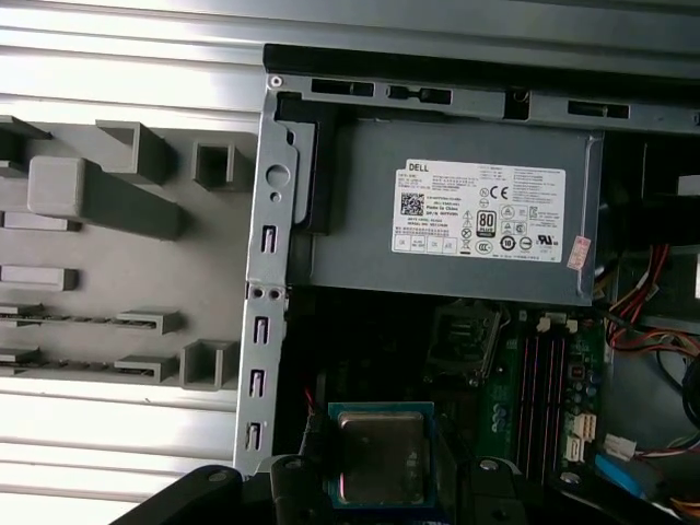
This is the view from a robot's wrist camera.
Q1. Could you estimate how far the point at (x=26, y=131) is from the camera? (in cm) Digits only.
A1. 33.3

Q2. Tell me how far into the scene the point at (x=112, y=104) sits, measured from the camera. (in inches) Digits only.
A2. 14.0

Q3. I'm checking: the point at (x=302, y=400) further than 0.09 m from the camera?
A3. Yes

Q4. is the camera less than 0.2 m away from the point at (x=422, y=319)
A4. No

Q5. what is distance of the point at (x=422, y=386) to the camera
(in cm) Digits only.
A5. 33.3

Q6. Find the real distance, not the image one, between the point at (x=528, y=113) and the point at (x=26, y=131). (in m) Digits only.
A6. 0.361

